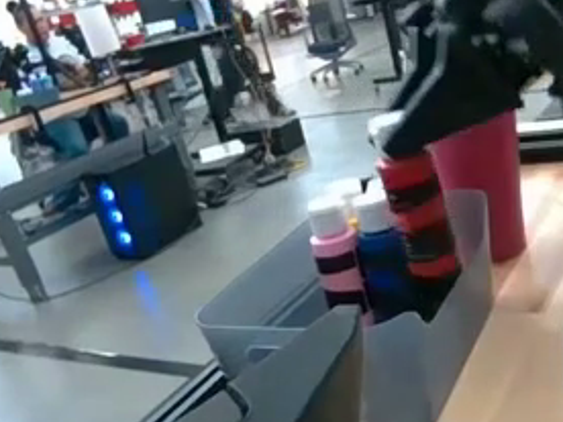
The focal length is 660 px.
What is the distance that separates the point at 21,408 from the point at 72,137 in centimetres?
165.5

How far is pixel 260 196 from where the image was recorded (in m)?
4.091

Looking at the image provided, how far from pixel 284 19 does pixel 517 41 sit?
5381 millimetres

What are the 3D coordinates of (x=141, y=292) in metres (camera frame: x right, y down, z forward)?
(-0.613, 0.373, 3.162)

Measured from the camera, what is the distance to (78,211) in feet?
12.346

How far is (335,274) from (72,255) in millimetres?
3729

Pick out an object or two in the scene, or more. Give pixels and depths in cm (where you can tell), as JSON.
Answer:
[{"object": "red-labelled bottle", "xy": [417, 221], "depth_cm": 39.3}, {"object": "bin", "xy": [364, 343]}]

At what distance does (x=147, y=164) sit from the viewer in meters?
3.682

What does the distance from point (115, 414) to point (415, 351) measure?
79.57 inches

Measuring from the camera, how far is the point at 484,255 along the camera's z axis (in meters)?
0.442

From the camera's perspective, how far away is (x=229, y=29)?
180.01 inches

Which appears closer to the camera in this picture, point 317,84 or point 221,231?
point 221,231

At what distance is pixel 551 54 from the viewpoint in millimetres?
297

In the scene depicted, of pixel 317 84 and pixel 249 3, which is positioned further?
pixel 317 84

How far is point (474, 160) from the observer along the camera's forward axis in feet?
1.651

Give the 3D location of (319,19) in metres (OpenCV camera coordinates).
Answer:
(0.323, -1.545, 5.439)

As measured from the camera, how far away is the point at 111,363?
255.5cm

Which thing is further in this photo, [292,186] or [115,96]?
[292,186]
